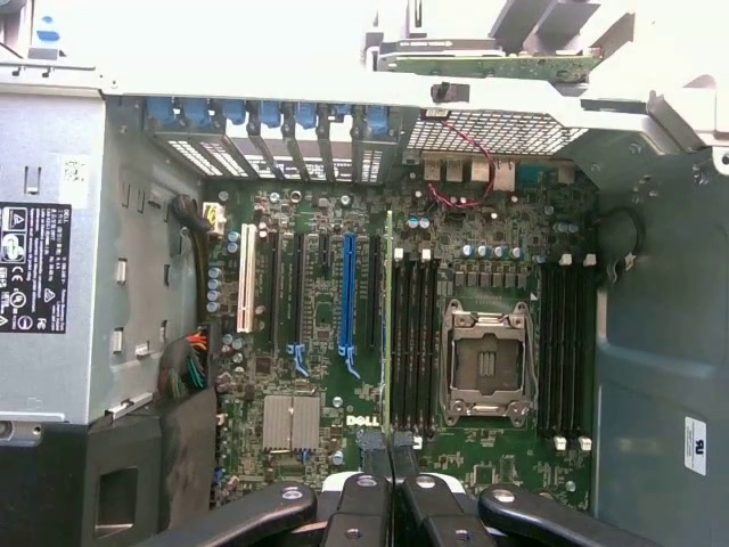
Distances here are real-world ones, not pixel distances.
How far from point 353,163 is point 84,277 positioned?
0.177m

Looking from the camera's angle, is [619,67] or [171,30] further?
[171,30]

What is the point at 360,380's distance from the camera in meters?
0.366

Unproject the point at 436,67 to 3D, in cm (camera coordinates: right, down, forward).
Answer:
(5.4, -15.4, 32.6)

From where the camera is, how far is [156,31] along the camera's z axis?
1.275 ft

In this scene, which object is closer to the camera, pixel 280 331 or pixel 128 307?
pixel 128 307

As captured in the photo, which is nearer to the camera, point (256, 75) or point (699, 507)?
point (256, 75)

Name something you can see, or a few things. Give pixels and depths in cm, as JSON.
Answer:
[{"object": "silver processor socket", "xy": [488, 362], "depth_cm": 36.6}]

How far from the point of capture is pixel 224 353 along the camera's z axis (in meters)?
0.362

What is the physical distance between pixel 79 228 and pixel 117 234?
22mm

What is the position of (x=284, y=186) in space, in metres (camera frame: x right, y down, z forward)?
(-0.066, -0.076, 0.371)

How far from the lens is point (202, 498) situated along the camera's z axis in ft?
1.036

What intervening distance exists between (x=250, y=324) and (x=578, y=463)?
11.50 inches

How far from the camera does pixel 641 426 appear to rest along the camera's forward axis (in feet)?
1.016

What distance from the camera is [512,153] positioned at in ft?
1.105

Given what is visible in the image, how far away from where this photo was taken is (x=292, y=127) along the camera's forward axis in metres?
0.262

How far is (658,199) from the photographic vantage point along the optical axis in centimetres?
30.0

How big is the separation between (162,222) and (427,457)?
27.0 centimetres
